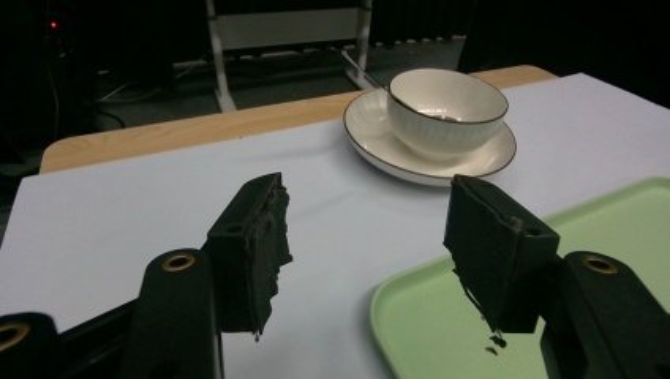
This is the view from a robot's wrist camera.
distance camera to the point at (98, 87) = 68.7 inches.
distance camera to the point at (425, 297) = 9.5 inches.
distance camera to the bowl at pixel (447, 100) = 14.9 inches.
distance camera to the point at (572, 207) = 12.2 inches.
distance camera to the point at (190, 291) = 2.4 inches.
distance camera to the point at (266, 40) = 64.7 inches.
